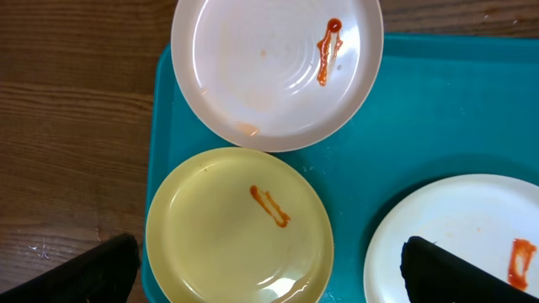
Operator: For the tool to point directly at the white plate at (246,53), does it move up or down in the camera picture?
a: down
b: up
Robot: b
Operator: In the wrist camera image, does the gripper need to move up or down to point straight at the yellow plate at (240,251)?
a: up
b: down
Robot: b
Operator: How far must you still advance to be level with the yellow plate at (240,251)?
a: 275 mm
b: 193 mm
c: 136 mm
d: 392 mm
Robot: c
Operator: For alignment with the white plate at (246,53), is a rightward move of the end effector required?
a: No
b: Yes
Robot: a
Operator: What is the distance between the camera and the white plate at (246,53)?
a: 178 mm
b: 121 mm
c: 262 mm
Robot: c
